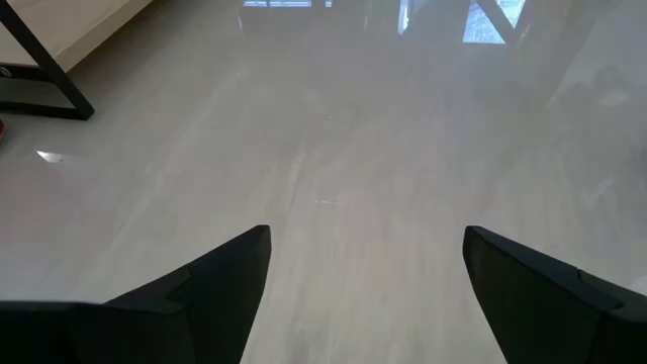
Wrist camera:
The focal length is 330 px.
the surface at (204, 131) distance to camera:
23 centimetres.
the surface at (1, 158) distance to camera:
22 centimetres.
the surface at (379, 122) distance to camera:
23 centimetres.
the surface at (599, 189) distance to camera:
19 centimetres.
